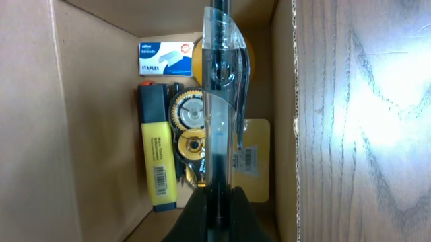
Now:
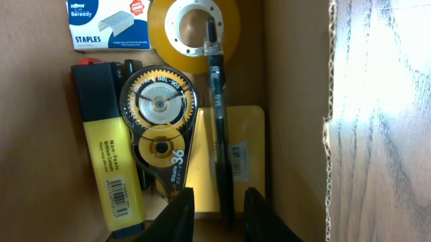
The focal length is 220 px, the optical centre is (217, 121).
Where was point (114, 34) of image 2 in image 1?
[168, 65]
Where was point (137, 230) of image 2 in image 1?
[170, 208]
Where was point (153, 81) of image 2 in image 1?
[191, 98]
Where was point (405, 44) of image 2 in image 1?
[377, 79]
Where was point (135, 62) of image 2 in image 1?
[180, 84]
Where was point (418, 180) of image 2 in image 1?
[396, 187]
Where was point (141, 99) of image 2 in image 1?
[182, 110]
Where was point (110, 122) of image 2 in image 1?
[159, 124]
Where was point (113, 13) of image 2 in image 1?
[169, 51]
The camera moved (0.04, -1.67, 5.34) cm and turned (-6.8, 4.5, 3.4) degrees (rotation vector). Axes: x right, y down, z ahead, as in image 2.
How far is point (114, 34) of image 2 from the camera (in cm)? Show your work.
In image 1: (168, 65)
Lens distortion: small
Without the rotation = (168, 65) rotated by (6.8, -4.5, -3.4) degrees = (143, 38)
Disparity in x = 143 - 114 = 29 px
Pixels from centre = 143 - 217 = -74 px
Depth = (focal length × move right - pixels from centre × move ahead) / disparity = (220 × 0.04 - (-74) × 5.34) / 29 = (8.8 - (-395.16)) / 29 = 403.96 / 29 = 13.9 cm
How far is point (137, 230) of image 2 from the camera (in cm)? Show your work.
In image 1: (170, 208)
Lens distortion: small
Without the rotation = (170, 208) rotated by (6.8, -4.5, -3.4) degrees = (158, 183)
Disparity in y = 183 - 230 = -47 px
Pixels from centre = 183 - 121 = 62 px
Depth = (focal length × move down - pixels from centre × move ahead) / disparity = (220 × (-1.67) - 62 × 5.34) / (-47) = (-367.4 - 331.08) / (-47) = -698.48 / (-47) = 14.9 cm
